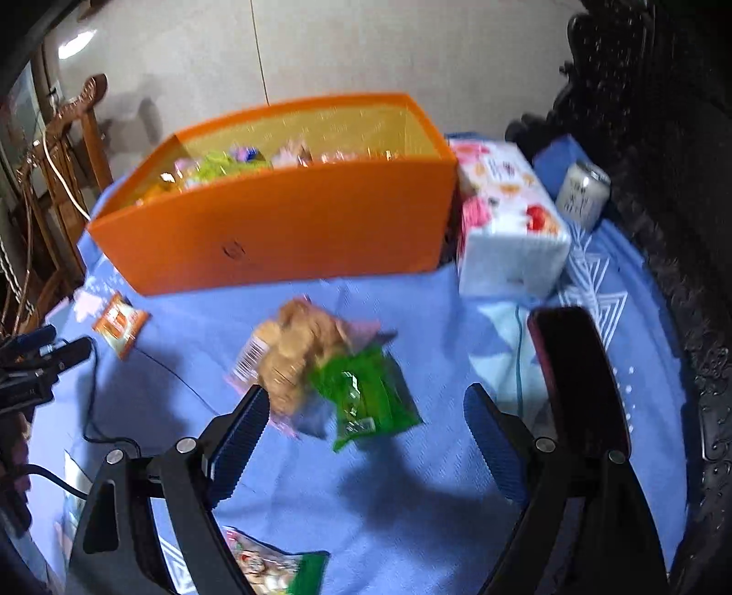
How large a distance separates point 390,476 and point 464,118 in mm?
481

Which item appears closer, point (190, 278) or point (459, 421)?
point (459, 421)

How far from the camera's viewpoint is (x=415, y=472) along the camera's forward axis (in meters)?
0.164

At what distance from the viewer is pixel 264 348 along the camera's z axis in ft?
0.628

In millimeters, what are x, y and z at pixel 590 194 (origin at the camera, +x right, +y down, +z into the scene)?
(272, -143, 240)

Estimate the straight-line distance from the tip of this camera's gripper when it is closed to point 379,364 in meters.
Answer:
0.060

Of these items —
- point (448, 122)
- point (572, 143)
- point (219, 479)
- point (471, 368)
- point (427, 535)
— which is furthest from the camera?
point (448, 122)

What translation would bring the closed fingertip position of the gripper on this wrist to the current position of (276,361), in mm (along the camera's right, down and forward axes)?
(-63, -3, 53)

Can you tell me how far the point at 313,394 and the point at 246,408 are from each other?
0.102 metres

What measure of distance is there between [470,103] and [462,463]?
1.542ft

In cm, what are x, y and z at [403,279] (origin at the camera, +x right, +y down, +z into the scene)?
(3.4, -3.0, 25.6)

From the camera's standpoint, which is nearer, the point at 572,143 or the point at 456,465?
the point at 456,465

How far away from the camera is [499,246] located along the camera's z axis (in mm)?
186

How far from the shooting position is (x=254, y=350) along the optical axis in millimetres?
193

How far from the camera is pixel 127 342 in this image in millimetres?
219

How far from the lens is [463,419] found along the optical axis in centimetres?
17.9

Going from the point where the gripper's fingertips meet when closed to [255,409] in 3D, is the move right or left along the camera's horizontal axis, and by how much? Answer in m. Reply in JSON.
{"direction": "left", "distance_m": 0.042}

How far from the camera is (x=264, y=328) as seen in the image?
203 millimetres

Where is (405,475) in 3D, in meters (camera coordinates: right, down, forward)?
(0.025, 0.108, 0.163)

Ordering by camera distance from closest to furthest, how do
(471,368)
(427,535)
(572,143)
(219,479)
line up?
1. (219,479)
2. (427,535)
3. (471,368)
4. (572,143)

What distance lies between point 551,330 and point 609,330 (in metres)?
0.084

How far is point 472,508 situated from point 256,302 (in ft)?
0.806

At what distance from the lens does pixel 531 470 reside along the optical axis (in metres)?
0.060

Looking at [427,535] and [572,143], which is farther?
[572,143]

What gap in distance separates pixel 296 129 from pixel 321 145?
4.4cm

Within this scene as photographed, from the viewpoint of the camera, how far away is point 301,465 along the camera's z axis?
0.171 meters

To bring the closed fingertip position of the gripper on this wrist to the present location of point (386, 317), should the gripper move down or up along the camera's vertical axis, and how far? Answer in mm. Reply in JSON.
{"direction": "up", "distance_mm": 32}
